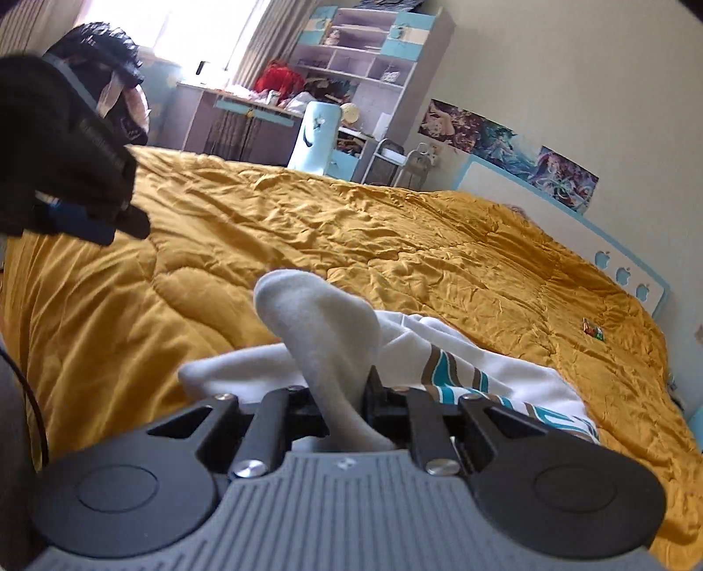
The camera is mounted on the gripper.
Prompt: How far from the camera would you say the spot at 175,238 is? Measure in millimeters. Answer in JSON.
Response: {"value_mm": 234}

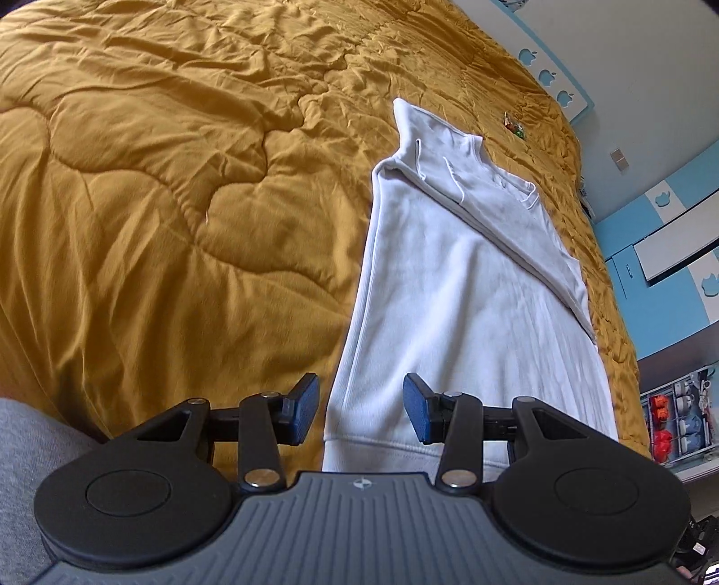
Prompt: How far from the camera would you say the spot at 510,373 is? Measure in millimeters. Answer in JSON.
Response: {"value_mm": 262}

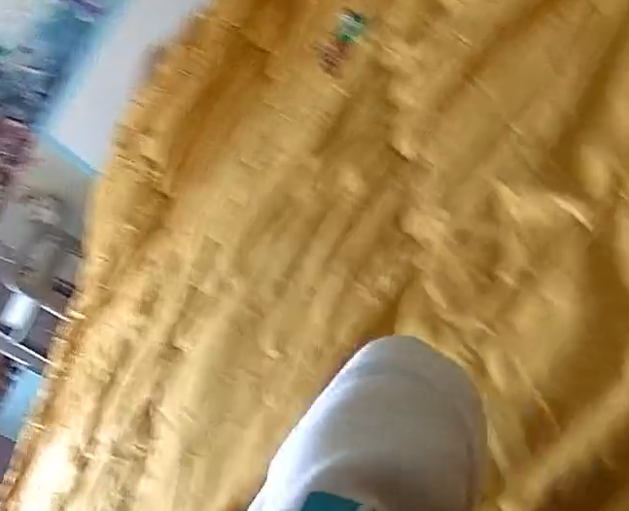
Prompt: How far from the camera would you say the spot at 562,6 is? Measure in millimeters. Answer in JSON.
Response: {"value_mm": 404}

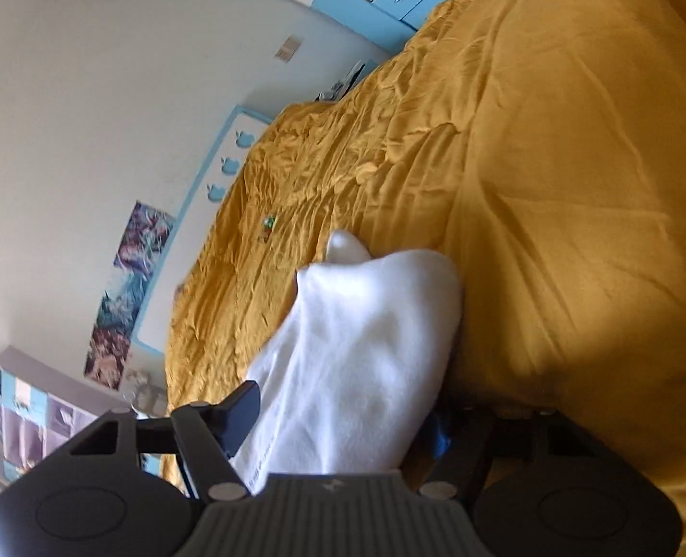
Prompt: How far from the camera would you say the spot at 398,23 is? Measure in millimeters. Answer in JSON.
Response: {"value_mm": 1609}

